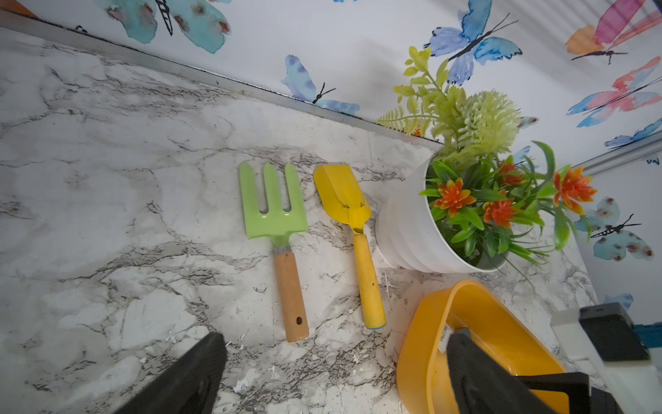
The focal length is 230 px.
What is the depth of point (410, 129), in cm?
24.8
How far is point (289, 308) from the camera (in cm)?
23.0
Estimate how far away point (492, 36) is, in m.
0.304
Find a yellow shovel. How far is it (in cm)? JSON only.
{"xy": [341, 194], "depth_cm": 29.5}
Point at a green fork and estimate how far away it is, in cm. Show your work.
Pixel: (277, 223)
Endpoints: (266, 163), (294, 341)
Apparent span = √((294 - 266)² + (341 - 163)²) = 180 px
True span ≈ 18.9 cm
Depth = focal length × true span / apparent span = 230 × 18.9 / 180 = 24.1 cm
